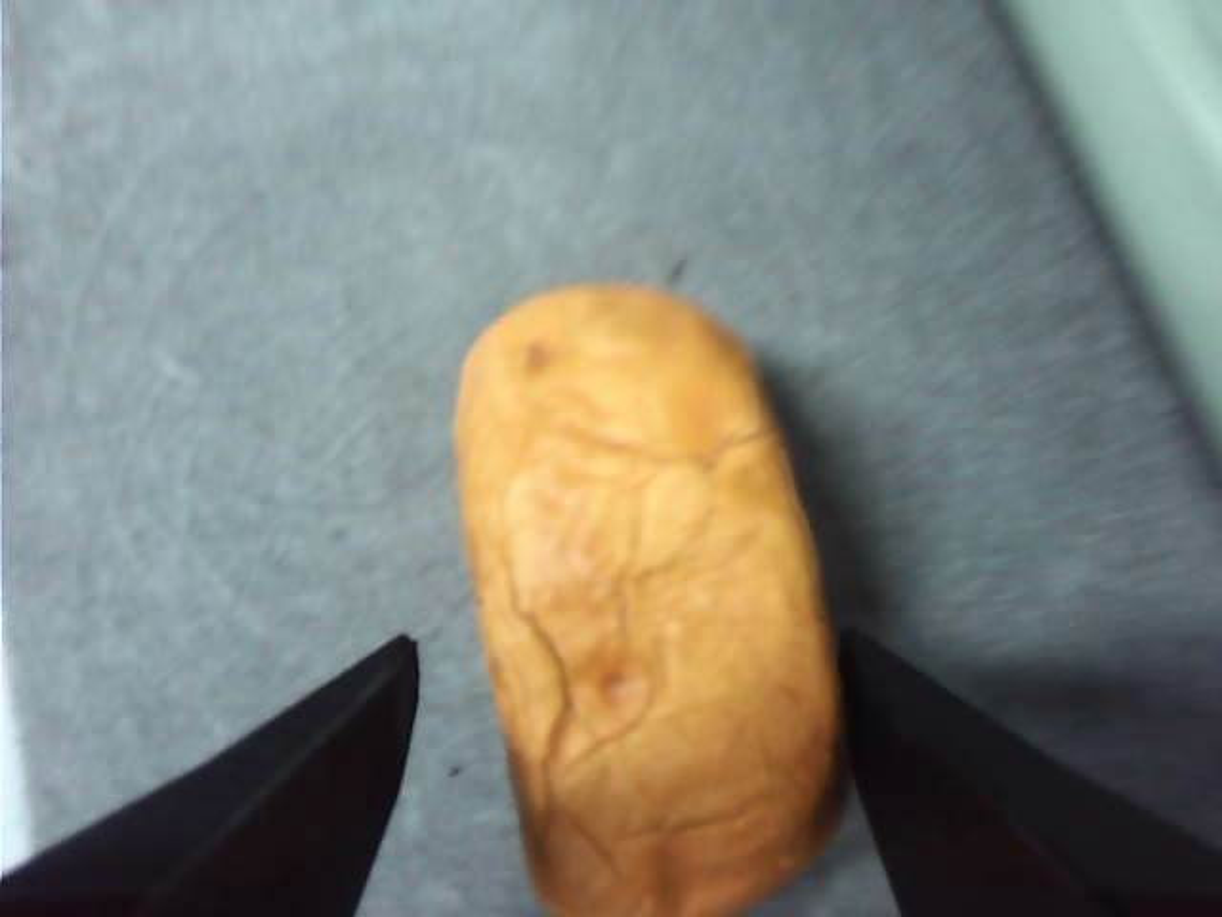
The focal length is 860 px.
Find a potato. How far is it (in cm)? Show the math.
Pixel: (642, 549)
Edge pixels: (482, 631), (816, 570)
Size in pixels = √((816 − 482)² + (631 − 570)²) = 340 px
Real size ≈ 4.2 cm
Depth = focal length × real size / size in pixels = 860 × 4.2 / 340 = 10.6 cm
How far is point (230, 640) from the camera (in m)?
0.159
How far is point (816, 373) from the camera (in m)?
0.157
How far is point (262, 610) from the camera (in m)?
0.159
